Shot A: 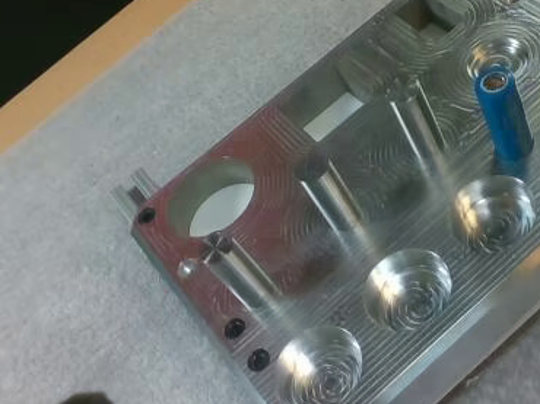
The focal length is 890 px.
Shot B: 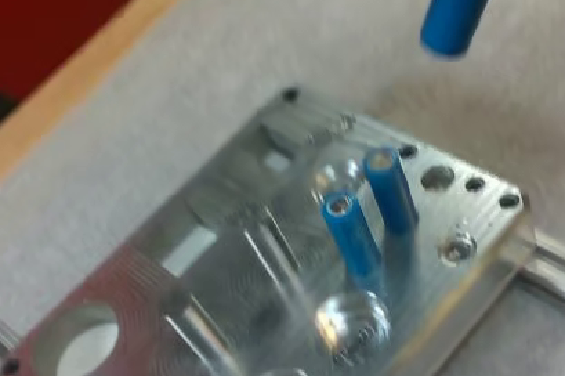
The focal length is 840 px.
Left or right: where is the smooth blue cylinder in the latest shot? right
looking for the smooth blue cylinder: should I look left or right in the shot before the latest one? right
